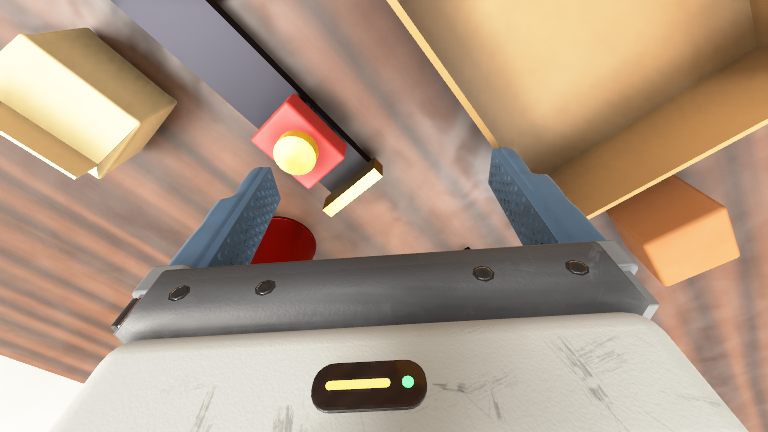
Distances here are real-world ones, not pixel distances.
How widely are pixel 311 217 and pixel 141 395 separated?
0.199 meters

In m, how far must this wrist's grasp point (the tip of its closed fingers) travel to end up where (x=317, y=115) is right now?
0.064

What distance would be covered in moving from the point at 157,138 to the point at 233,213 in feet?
0.448

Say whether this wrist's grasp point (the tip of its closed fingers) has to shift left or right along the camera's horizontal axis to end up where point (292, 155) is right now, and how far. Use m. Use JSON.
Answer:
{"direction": "left", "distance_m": 0.049}

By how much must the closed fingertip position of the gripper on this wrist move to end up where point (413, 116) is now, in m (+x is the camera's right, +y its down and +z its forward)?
(0.020, -0.043, 0.041)

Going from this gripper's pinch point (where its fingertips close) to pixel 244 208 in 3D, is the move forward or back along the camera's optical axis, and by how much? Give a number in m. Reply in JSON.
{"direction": "back", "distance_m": 0.034}

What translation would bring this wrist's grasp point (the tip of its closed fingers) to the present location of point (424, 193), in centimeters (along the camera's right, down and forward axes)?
(3.2, 0.4, 7.6)

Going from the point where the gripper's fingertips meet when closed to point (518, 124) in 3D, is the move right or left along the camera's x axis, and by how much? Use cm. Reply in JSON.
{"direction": "right", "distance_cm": 8.8}

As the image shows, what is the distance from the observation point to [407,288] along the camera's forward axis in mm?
69

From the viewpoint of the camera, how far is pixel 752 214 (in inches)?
9.89

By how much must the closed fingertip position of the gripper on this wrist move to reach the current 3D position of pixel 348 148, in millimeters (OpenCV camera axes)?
(-22, -23, 43)

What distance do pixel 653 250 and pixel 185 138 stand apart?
1.057ft

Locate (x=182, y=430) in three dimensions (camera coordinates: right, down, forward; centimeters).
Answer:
(-3.2, 3.4, 4.9)

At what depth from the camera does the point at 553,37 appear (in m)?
0.175

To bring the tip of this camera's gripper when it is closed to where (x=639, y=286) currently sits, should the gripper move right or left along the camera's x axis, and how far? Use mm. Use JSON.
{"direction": "right", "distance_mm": 67}

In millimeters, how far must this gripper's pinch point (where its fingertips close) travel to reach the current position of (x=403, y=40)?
81

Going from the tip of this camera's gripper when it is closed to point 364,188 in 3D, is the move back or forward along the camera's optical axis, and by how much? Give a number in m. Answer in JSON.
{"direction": "forward", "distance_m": 0.043}

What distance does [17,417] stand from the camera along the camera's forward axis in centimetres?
143.8

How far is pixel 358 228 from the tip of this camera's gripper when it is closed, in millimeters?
102

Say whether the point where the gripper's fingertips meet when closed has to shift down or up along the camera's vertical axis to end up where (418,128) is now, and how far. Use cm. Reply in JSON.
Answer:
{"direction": "up", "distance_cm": 3.7}
